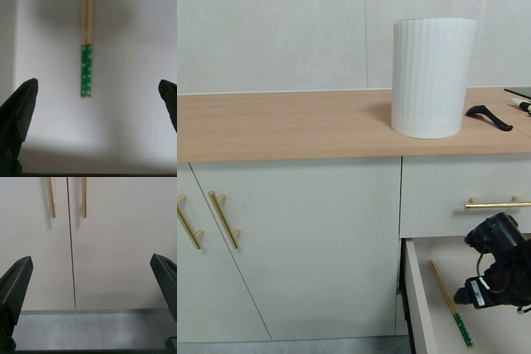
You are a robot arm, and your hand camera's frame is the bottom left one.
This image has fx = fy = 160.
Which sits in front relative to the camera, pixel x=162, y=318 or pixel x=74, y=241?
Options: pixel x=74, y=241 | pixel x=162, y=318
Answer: pixel x=74, y=241
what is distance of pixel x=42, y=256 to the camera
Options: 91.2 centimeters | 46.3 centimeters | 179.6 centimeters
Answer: 46.3 centimeters
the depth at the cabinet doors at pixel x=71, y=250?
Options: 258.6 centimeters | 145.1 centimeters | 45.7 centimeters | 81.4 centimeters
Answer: 45.7 centimeters
